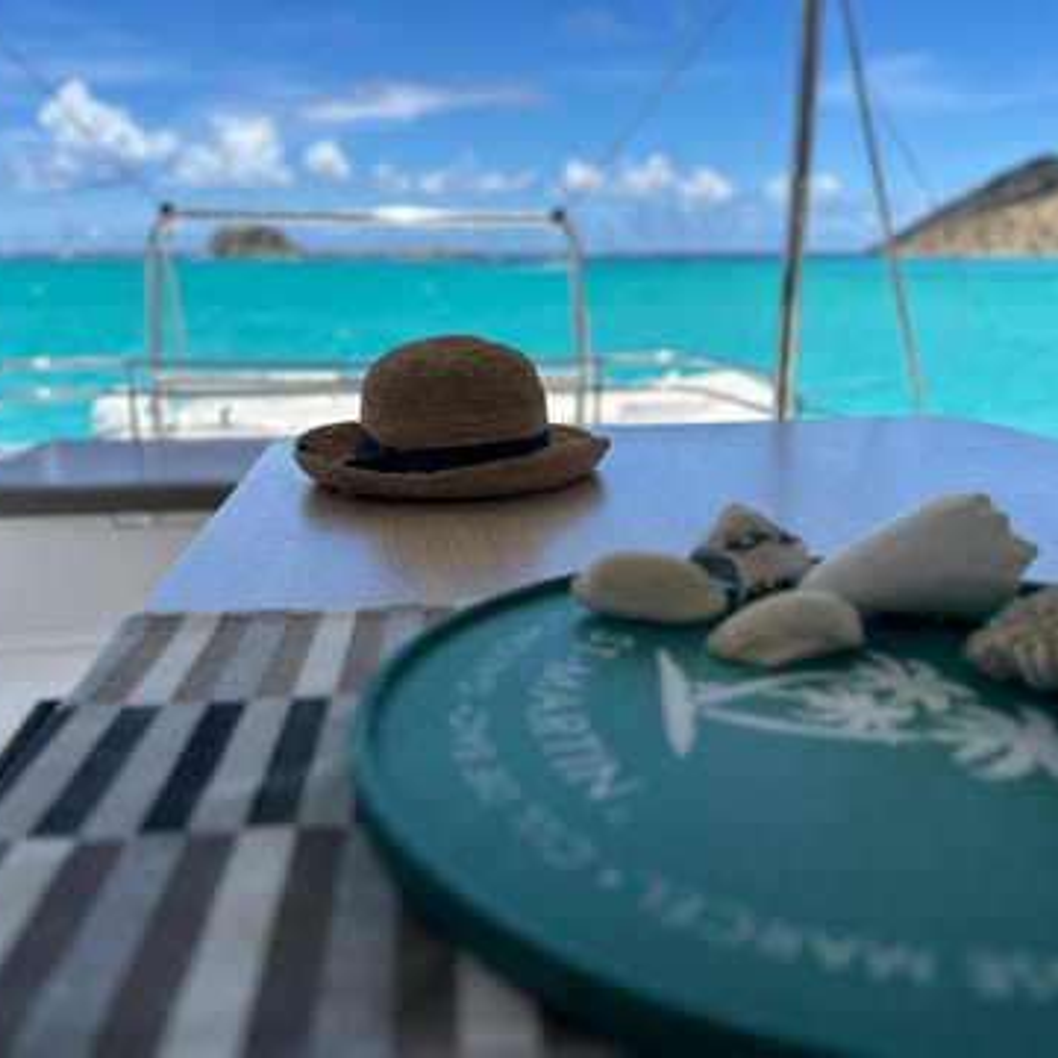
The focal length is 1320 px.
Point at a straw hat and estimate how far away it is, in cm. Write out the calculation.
Pixel: (448, 427)
Edge pixels: (301, 436), (606, 439)
Size in pixels = sqrt((606 - 301)^2 + (439 - 436)^2) = 305 px
True size: about 30.0 cm
Distance from the camera = focal length * true size / size in pixels = 1320 * 30.0 / 305 = 129.8 cm
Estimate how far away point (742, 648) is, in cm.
79.0
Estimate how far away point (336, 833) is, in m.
0.690
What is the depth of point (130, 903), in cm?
65.0
